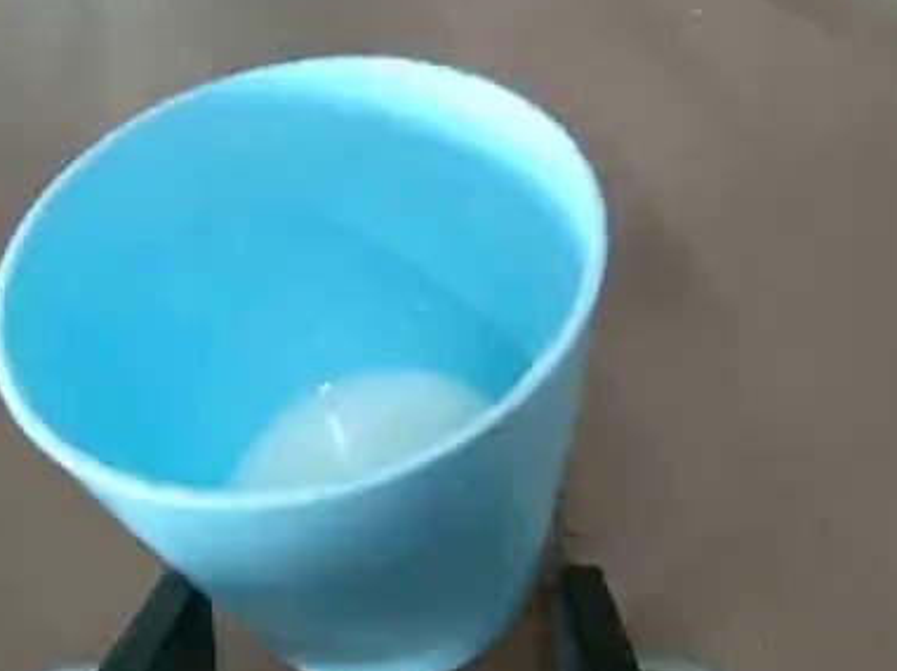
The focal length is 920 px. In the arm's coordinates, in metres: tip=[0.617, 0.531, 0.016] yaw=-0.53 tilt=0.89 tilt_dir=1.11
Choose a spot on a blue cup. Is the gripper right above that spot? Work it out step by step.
Blue cup: pixel (311, 344)
Spot straight below the gripper: (400, 625)
Error right in the picture ≈ -0.013 m
Error up in the picture ≈ 0.038 m
Picture right, in the arm's axes = (cos(yaw), sin(yaw)) = (cos(-0.53), sin(-0.53)) = (0.863, -0.506)
Picture up, in the arm's axes = (-sin(yaw), cos(yaw)) = (0.506, 0.863)
Move = error right * picture right + error up * picture up = -0.013 * (0.863, -0.506) + 0.038 * (0.506, 0.863) = (0.008, 0.039) m
New position = tip + move = (0.617, 0.531) + (0.008, 0.039) = (0.625, 0.570) m
Distance to move = sqrt(0.008^2 + 0.039^2) = 0.040 m
Lined up (within 0.02 m)? 0.040 >= 0.02, so no
